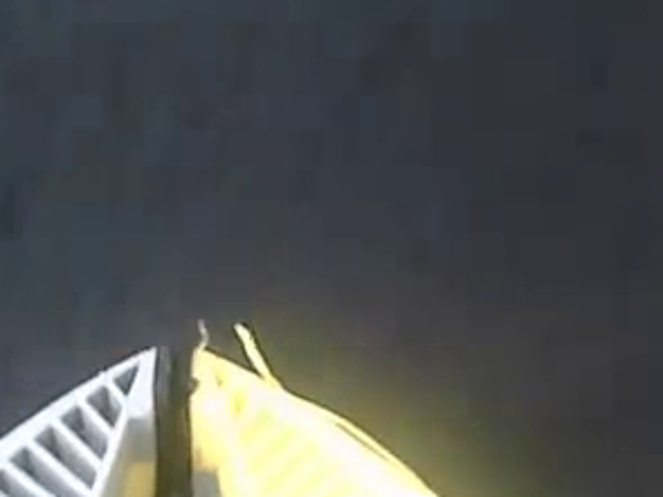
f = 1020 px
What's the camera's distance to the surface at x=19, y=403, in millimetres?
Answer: Roughly 252 millimetres from the viewpoint.
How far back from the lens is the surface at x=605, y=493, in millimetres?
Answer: The depth is 233 millimetres.
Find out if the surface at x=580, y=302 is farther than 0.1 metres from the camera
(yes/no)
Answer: Yes
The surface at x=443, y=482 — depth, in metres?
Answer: The depth is 0.236 metres.
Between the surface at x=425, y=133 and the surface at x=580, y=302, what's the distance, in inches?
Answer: I get 2.5 inches.
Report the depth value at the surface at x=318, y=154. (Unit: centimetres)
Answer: Approximately 28.6 centimetres.
